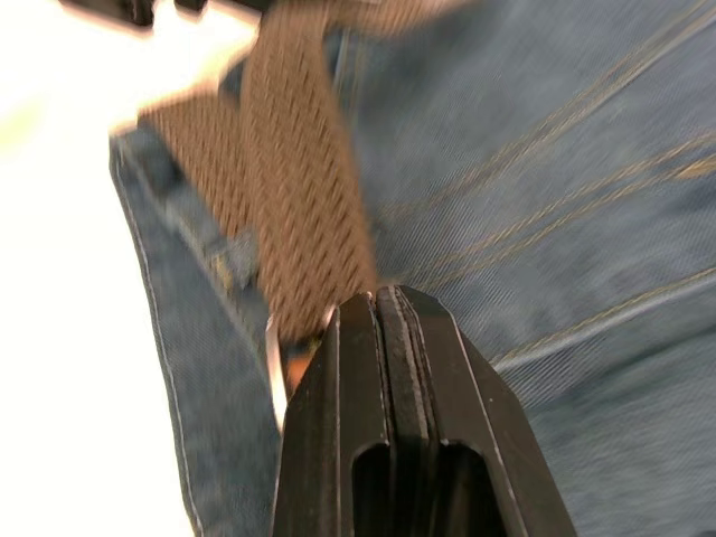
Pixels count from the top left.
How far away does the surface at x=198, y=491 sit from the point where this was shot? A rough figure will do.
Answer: Approximately 13 cm.
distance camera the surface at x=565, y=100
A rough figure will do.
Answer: About 17 cm.
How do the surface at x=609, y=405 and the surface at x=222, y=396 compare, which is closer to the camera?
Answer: It looks like the surface at x=609, y=405 is nearer.
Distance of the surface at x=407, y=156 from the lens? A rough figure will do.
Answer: Its depth is about 17 cm.
